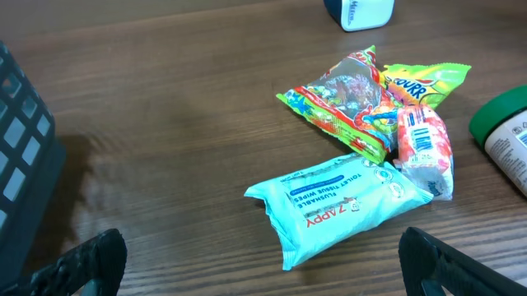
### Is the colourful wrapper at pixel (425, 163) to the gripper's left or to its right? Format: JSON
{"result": "right"}

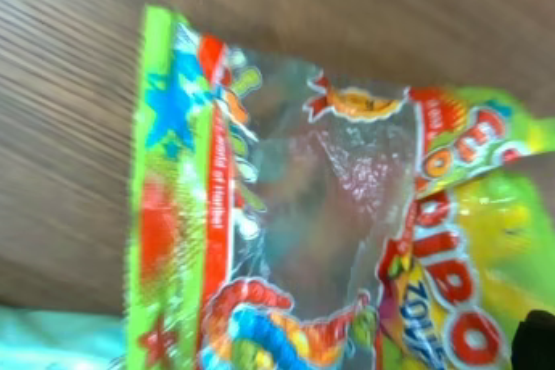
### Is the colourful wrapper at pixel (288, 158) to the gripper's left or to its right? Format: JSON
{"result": "right"}

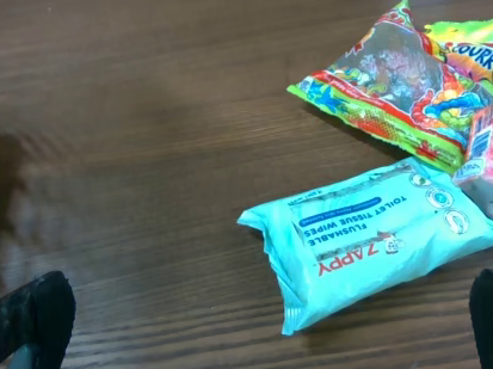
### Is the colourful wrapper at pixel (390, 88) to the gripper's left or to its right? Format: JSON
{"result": "right"}

